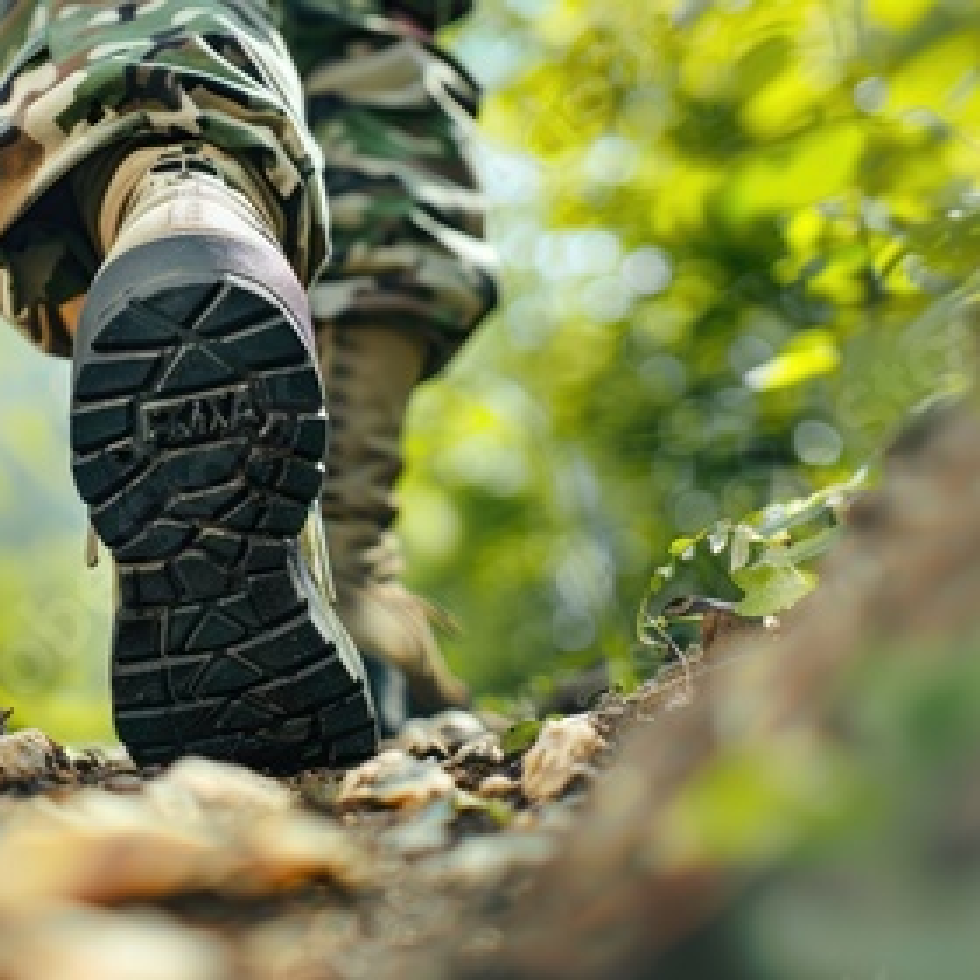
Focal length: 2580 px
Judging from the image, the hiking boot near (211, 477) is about 0.33m long.
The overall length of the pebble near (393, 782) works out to 0.05m.
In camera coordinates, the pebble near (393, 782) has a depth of 1.22m.
